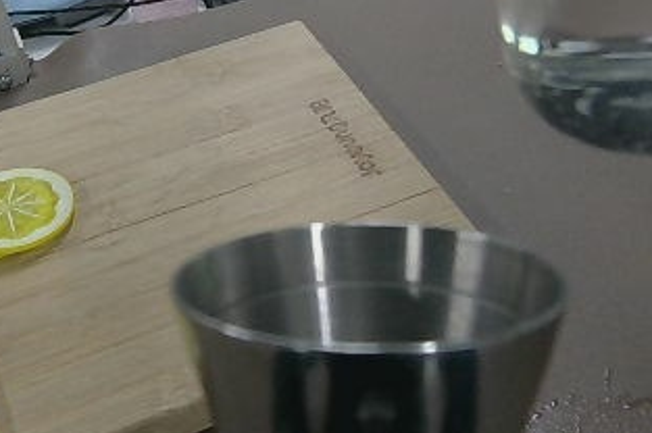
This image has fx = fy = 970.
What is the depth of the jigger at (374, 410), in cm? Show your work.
True size: about 3.2 cm
Opposite edges: (211, 410), (530, 410)
Apparent size = 530 - 211 = 319 px
Distance = focal length * true size / apparent size = 970 * 3.2 / 319 = 9.7 cm
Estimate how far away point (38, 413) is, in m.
0.362
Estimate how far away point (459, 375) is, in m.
0.088
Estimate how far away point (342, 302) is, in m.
0.124
